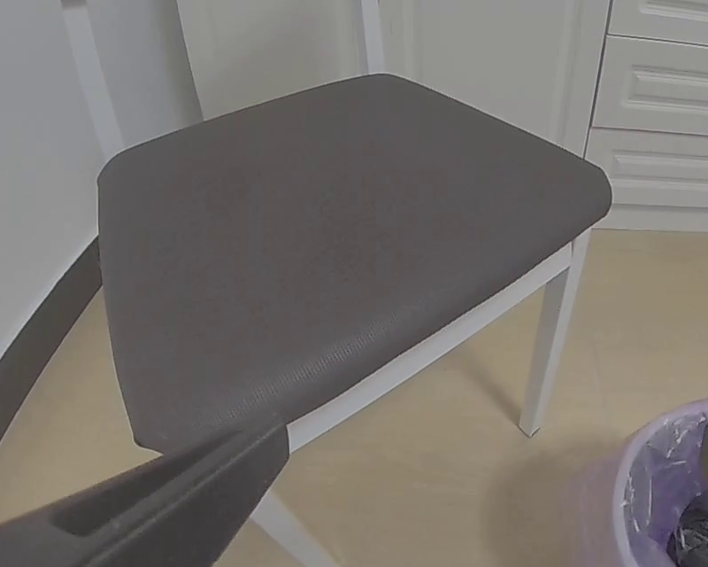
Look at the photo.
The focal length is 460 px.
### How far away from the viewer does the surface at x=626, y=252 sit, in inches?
The surface at x=626, y=252 sits about 33.9 in away.

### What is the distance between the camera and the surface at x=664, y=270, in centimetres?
About 80.4 cm.

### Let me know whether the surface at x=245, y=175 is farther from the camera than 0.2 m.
yes

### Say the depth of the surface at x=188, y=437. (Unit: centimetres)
Looks like 23.9 cm.

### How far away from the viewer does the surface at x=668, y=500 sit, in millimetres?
About 396 mm.

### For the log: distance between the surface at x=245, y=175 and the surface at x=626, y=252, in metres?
Best guess: 0.817 m.

